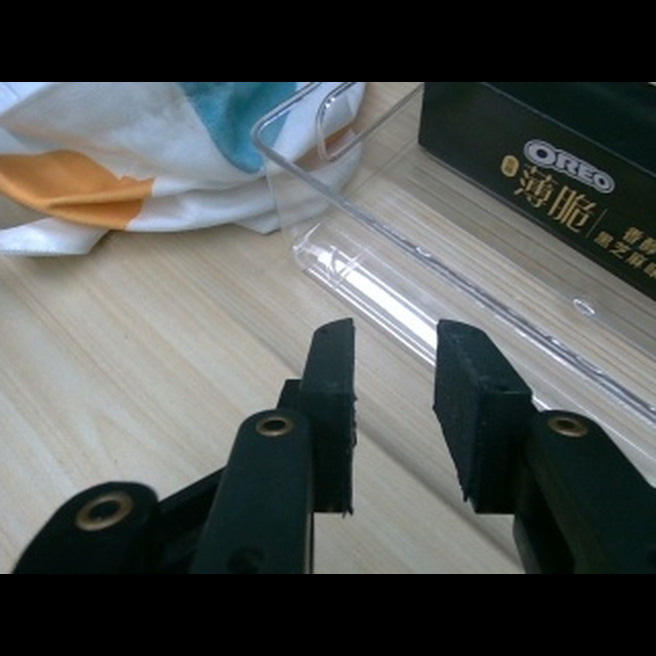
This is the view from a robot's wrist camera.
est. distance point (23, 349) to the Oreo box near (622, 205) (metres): 0.274
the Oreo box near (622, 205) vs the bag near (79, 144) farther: bag
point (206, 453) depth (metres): 0.188
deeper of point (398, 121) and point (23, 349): point (398, 121)
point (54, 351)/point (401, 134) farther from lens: point (401, 134)
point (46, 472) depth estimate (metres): 0.191
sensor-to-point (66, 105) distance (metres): 0.182
